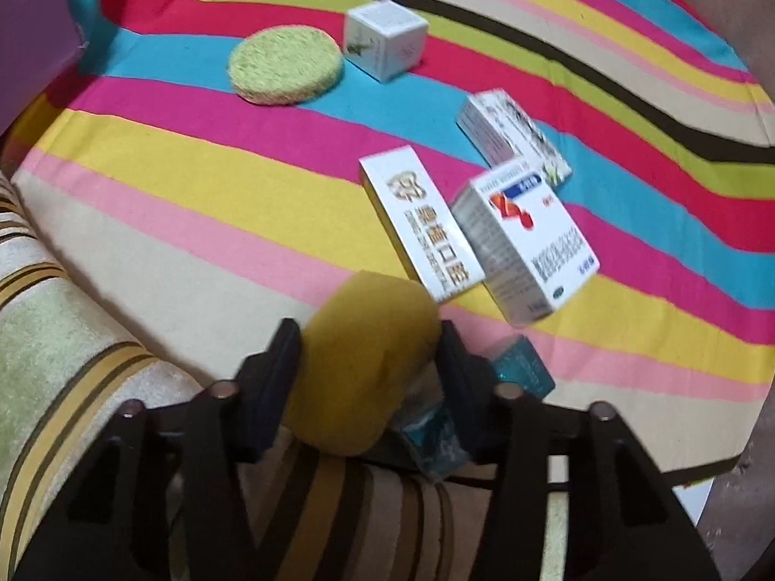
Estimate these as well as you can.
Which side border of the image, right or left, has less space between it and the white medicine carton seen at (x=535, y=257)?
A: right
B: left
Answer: A
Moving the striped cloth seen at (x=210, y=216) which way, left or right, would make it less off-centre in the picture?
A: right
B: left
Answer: A
